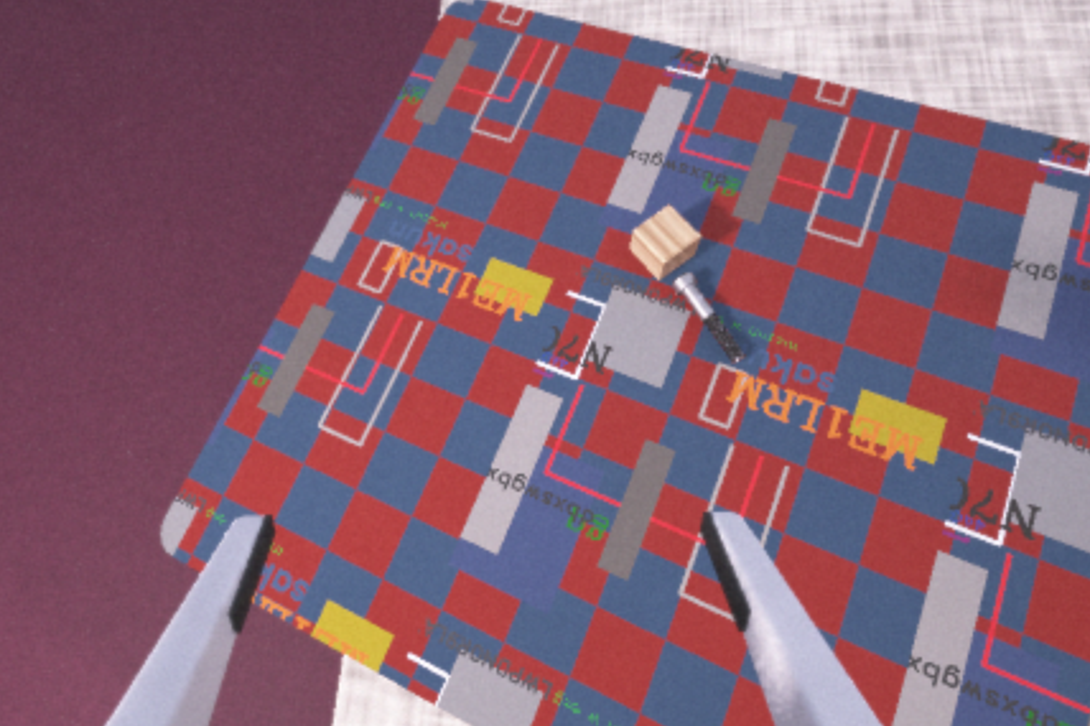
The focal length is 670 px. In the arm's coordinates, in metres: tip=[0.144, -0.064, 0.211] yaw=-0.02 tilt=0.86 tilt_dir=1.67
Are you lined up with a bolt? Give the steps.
Bolt: at (709, 317)
Where the gripper would land if lowered vertically: (540, 547)
Offset right in the picture ≈ 0.091 m
Offset up in the picture ≈ 0.111 m
Picture right, in the arm's axes = (cos(yaw), sin(yaw)) = (cos(-0.02), sin(-0.02)) = (1.000, -0.020)
Picture up, in the arm's axes = (-sin(yaw), cos(yaw)) = (0.020, 1.000)
Move = offset right × picture right + offset up × picture up = 0.091 × (1.000, -0.020) + 0.111 × (0.020, 1.000) = (0.093, 0.109) m
Goal = tip + move = (0.144, -0.064) + (0.093, 0.109) = (0.237, 0.045) m
Length of the move = √(0.093² + 0.109²) = 0.143 m
Lined up (within 0.02 m)? 0.143 ≥ 0.02, so no
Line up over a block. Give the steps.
Block: at (663, 243)
Where the gripper would land if lowered vertically: (540, 547)
Offset right in the picture ≈ 0.070 m
Offset up in the picture ≈ 0.147 m
Picture right, in the arm's axes = (cos(yaw), sin(yaw)) = (cos(-0.02), sin(-0.02)) = (1.000, -0.020)
Picture up, in the arm's axes = (-sin(yaw), cos(yaw)) = (0.020, 1.000)
Move = offset right × picture right + offset up × picture up = 0.070 × (1.000, -0.020) + 0.147 × (0.020, 1.000) = (0.073, 0.146) m
Goal = tip + move = (0.144, -0.064) + (0.073, 0.146) = (0.217, 0.082) m
Length of the move = √(0.073² + 0.146²) = 0.163 m
Lined up before moving (within 0.02 m)? 0.163 ≥ 0.02, so no
